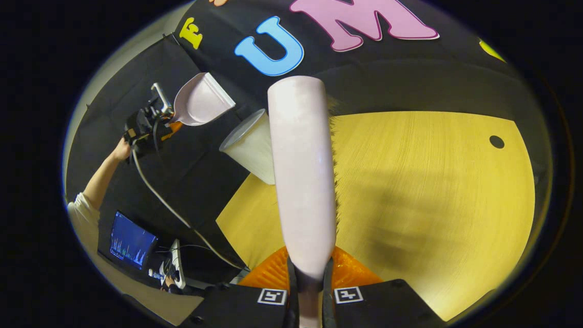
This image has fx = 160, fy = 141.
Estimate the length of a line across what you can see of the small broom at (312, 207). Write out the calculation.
Actual size ≈ 3.5 cm
Opposite edges: (279, 210), (335, 205)
Apparent size = √((335 − 279)² + (210 − 205)²) = 56 px
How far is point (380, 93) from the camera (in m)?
0.48
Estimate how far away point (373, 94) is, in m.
0.50
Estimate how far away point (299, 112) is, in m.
0.09
